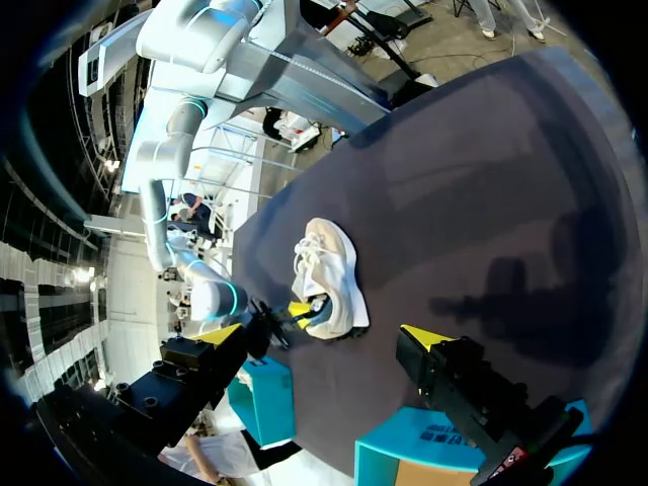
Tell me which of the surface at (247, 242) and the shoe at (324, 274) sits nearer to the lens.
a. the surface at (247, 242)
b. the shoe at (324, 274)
b
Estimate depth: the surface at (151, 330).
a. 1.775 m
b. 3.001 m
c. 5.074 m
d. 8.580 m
c
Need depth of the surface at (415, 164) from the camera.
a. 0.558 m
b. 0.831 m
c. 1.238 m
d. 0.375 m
d
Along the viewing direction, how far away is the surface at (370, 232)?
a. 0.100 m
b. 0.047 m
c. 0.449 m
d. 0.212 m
c
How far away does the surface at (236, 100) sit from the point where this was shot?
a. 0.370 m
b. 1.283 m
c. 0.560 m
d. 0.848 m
c
